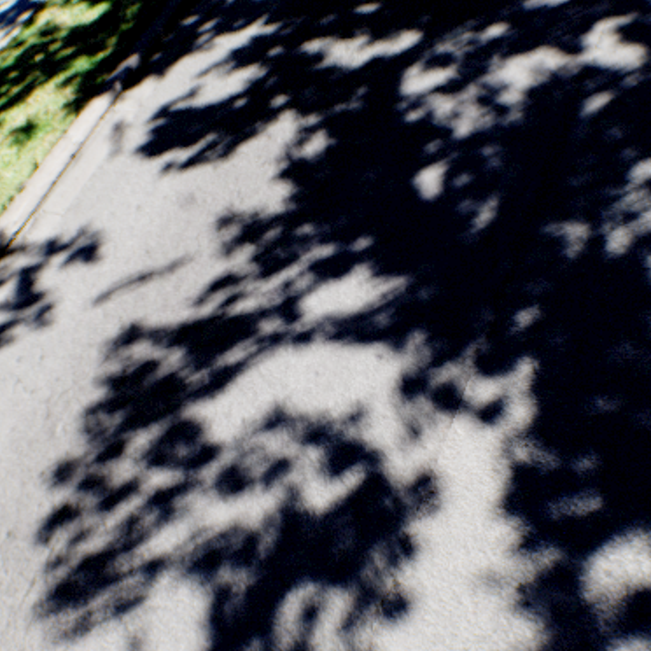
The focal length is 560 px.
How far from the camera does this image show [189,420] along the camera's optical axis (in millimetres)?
3893

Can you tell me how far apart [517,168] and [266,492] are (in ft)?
9.42

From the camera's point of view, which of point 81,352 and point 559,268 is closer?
point 559,268

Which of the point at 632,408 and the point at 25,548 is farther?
the point at 25,548

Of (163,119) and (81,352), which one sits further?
(163,119)

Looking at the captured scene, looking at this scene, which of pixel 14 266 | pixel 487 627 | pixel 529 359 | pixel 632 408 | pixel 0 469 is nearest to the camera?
pixel 487 627

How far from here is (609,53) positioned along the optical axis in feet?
14.1

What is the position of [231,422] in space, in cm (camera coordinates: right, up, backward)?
(-62, -66, -379)

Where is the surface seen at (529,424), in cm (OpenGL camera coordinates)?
(119, -58, -323)

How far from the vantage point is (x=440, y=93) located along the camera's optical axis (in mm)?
4612

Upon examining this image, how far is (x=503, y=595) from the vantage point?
2884mm

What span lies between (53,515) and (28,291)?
80.6 inches

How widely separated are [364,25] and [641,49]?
2.43 meters

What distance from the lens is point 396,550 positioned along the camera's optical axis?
3.13m

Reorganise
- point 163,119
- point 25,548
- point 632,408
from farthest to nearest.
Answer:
point 163,119 → point 25,548 → point 632,408

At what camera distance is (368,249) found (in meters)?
4.11

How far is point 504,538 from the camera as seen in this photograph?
3.00 m

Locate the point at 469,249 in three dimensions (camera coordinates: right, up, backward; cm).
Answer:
(101, 53, -387)

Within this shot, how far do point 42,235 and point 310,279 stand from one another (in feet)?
9.05

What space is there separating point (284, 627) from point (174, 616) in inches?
27.2

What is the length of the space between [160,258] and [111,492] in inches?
74.3

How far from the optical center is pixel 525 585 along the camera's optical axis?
2.88 metres

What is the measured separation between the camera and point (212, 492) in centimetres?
361
